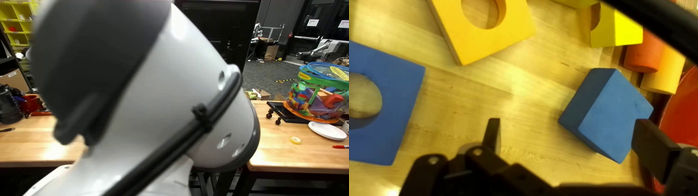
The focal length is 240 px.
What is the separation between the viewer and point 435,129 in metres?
0.221

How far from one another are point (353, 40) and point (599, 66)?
0.243 m

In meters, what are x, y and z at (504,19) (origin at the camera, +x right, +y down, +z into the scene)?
(-0.017, -0.068, 0.210)

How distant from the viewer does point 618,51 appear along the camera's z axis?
29.7 cm

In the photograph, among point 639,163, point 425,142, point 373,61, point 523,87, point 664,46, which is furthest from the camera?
point 639,163

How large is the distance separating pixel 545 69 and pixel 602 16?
80mm

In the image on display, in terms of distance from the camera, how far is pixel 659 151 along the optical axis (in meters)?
0.130

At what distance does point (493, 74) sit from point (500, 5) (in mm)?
64

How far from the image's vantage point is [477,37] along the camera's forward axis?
0.201 metres

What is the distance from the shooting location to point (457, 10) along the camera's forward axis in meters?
0.193

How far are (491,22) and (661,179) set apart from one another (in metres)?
0.183

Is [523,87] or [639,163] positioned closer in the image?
[523,87]

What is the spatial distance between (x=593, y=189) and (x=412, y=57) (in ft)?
0.592

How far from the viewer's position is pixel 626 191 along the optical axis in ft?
0.299

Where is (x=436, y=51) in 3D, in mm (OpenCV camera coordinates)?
(-76, -41, 214)

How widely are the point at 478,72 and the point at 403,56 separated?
0.215 feet

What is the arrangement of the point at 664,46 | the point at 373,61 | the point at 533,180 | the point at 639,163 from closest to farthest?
the point at 533,180 → the point at 373,61 → the point at 664,46 → the point at 639,163

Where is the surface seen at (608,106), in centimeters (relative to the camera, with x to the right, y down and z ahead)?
(8.8, 0.9, 25.1)

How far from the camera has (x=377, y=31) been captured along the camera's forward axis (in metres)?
0.194

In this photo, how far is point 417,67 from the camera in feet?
0.573

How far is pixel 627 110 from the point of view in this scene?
263 millimetres

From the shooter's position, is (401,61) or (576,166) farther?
(576,166)
